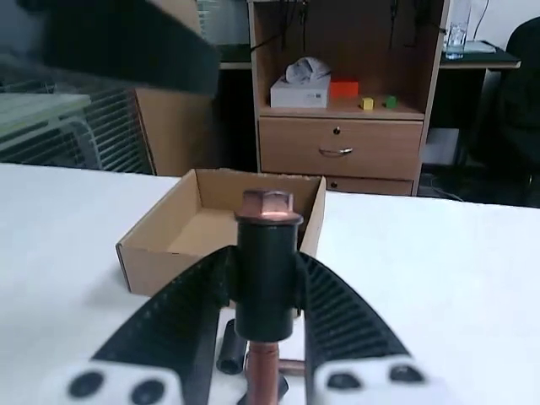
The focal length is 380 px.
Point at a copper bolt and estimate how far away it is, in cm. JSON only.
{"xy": [263, 353], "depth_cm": 13.1}
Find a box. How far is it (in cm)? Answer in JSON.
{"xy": [310, 94], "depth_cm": 108.7}
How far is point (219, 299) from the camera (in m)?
0.111
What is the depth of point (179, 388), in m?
0.073
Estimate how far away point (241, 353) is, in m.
0.247
